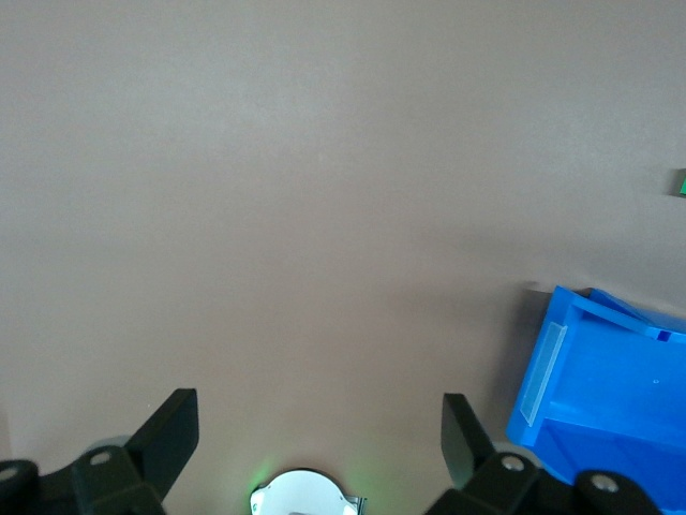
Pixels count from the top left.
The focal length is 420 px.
Could you estimate how far the spot at x=504, y=429 is from the camera in cm? Round it.
65
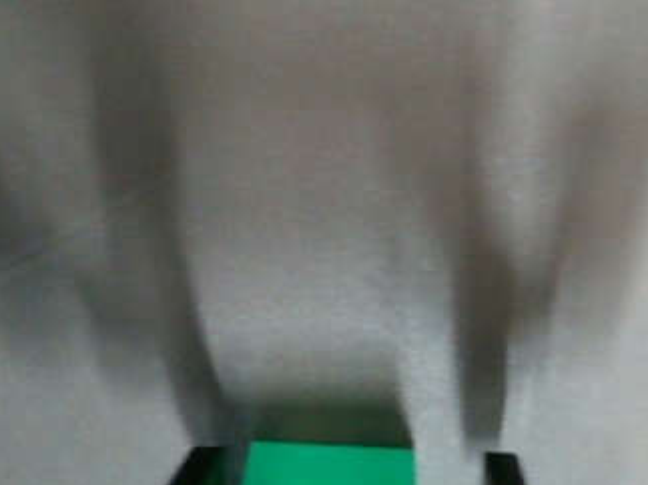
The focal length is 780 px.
Could you estimate how far the spot at x=540, y=409 is from the camera in cm? Round it.
16
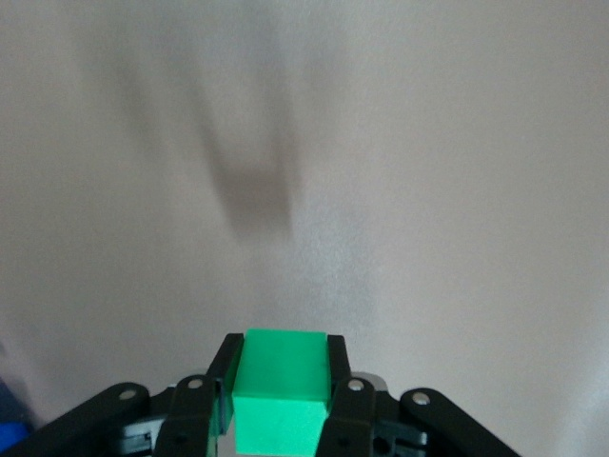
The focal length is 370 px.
Could you estimate how far the spot at x=137, y=69 is from the camera in cm? Round it.
19
